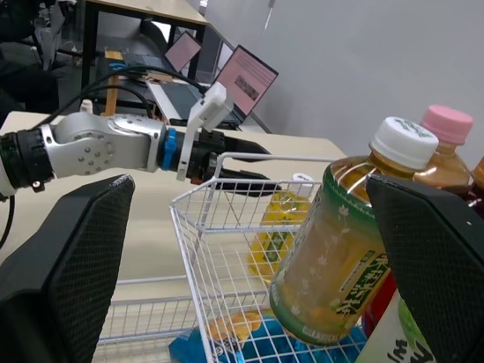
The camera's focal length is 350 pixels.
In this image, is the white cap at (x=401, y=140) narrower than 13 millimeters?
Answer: no
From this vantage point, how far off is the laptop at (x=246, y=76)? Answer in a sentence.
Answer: Seen from the camera, the laptop at (x=246, y=76) lies at a depth of 1201 millimeters.
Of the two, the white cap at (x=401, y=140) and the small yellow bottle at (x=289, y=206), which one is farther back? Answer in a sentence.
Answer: Of the white cap at (x=401, y=140) and the small yellow bottle at (x=289, y=206), the one with the larger depth is the small yellow bottle.
